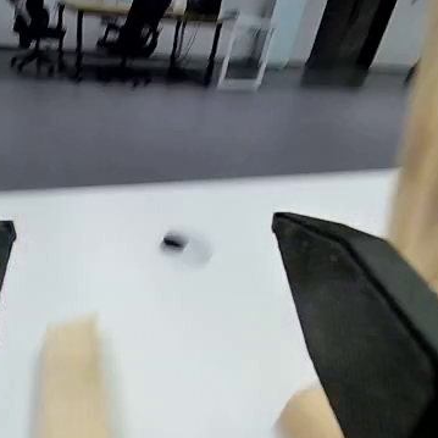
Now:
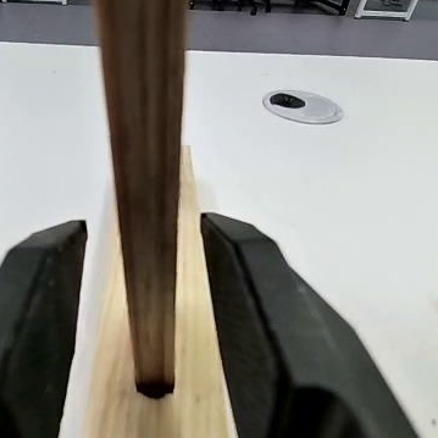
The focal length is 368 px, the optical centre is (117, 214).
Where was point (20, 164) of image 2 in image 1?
out of view
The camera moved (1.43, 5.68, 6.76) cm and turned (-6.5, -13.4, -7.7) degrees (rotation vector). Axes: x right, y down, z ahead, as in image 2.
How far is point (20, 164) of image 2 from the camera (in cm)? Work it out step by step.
Same point in image 1: out of view, so can't triangulate
Depth by eye ≈ 24.5 cm
